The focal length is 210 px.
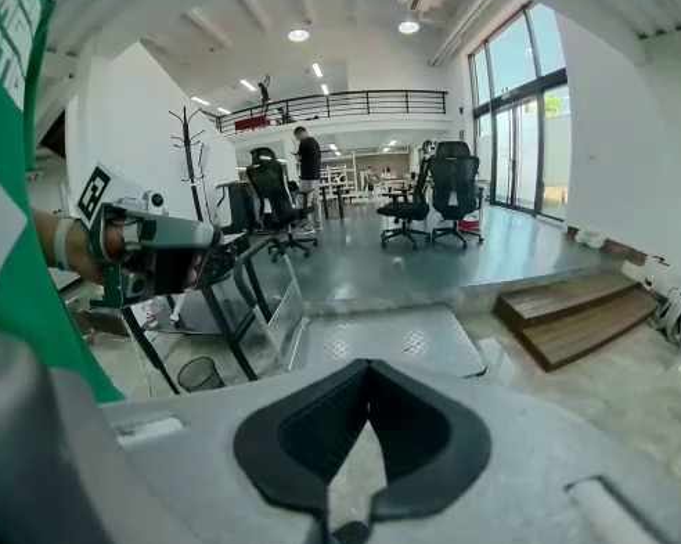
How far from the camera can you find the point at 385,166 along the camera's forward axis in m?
6.692

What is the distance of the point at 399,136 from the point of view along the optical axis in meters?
6.060

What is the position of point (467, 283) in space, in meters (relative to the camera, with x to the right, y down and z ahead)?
(0.967, 0.096, 1.428)

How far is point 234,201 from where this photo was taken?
3803 millimetres

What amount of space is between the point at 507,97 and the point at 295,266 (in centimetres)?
544.7

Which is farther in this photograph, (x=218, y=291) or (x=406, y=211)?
(x=406, y=211)

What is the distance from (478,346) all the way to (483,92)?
6.326 metres

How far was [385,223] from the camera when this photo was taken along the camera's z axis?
3.508 m

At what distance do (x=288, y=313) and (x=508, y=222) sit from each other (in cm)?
374.4

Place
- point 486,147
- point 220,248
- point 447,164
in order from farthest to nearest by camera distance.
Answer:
point 486,147 → point 447,164 → point 220,248

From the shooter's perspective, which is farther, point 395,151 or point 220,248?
point 395,151

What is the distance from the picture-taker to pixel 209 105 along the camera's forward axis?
6353 millimetres

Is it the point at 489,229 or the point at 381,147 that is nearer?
the point at 489,229

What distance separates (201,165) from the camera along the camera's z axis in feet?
10.351

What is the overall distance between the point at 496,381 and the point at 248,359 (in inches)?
65.08

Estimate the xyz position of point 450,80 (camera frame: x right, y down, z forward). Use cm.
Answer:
(322.8, -599.0, 446.3)

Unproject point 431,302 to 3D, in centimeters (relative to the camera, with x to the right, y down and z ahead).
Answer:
(66.6, 23.4, 145.2)

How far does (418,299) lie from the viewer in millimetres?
1452

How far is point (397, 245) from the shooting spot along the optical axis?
93.62 inches

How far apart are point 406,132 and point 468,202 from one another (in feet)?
18.895

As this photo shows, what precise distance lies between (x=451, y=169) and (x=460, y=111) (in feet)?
16.828

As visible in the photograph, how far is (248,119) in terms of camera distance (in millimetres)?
6188

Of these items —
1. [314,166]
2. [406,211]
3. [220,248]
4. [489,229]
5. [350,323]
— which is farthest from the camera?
[314,166]
